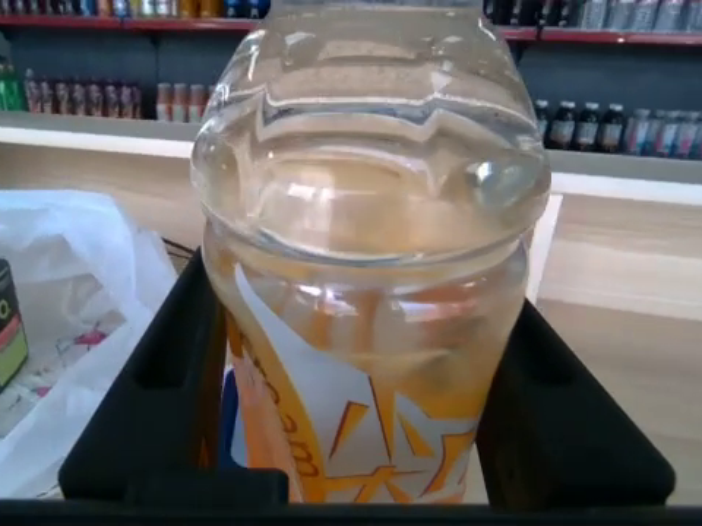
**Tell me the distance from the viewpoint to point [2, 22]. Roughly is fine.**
167 cm.

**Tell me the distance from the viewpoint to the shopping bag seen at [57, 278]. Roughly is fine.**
44 cm.

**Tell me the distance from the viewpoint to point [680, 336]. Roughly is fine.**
53 cm.

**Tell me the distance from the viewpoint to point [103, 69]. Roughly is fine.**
183 cm.

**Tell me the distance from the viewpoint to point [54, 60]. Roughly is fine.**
182 cm.

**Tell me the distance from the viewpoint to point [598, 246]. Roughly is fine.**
54 cm.

